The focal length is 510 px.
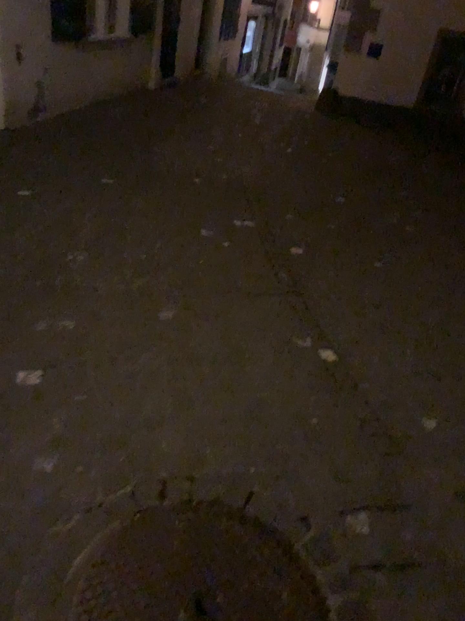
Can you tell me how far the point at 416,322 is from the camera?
10.5 ft

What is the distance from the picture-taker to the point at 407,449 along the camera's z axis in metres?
2.17

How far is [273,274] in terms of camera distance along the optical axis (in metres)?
3.63

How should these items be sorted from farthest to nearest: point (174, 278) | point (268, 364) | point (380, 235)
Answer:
point (380, 235)
point (174, 278)
point (268, 364)

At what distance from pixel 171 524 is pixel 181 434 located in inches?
17.2

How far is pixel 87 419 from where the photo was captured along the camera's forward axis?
2.02 metres

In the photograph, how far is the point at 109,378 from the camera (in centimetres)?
229

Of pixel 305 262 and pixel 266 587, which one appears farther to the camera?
pixel 305 262

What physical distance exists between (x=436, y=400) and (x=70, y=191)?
10.9 feet

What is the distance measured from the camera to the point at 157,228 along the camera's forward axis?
4.02 metres

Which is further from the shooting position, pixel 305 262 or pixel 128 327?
pixel 305 262

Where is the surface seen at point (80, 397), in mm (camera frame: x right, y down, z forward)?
(-633, 392, 2139)

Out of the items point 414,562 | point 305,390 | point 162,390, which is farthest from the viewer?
point 305,390

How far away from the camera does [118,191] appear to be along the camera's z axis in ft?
15.0

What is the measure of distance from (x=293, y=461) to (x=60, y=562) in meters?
0.91

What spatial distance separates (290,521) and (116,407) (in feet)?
2.74

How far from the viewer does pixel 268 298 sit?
3273 mm

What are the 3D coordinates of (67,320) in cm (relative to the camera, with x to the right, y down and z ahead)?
(-86, 9, 269)

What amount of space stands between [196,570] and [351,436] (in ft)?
3.11

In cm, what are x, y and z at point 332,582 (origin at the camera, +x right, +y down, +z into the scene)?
(30, 82, 152)

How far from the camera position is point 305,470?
195cm

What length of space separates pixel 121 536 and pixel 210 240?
2720 mm

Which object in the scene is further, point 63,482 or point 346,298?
point 346,298
